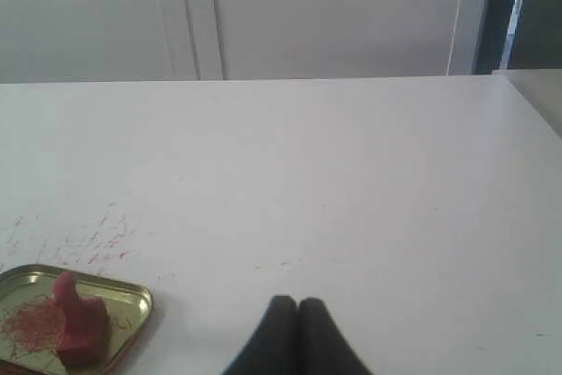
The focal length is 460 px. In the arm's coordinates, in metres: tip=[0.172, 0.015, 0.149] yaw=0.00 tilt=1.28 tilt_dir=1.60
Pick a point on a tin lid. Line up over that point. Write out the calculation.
Tin lid: at (122, 297)
Going straight down, the gripper lands: below the picture
Gap right in the picture ≈ -0.142 m
Gap up in the picture ≈ 0.161 m
Picture right, in the arm's axes = (cos(yaw), sin(yaw)) = (cos(0.00), sin(0.00)) = (1.000, 0.000)
Picture up, in the arm's axes = (-sin(yaw), cos(yaw)) = (0.000, 1.000)
Move = gap right × picture right + gap up × picture up = -0.142 × (1.000, 0.000) + 0.161 × (0.000, 1.000) = (-0.142, 0.161) m
Target = tip + move = (0.172, 0.015) + (-0.142, 0.161) = (0.030, 0.176) m
Distance to move = √((-0.142)² + 0.161²) = 0.215 m
Lined up before moving (within 0.02 m)? 0.215 ≥ 0.02, so no
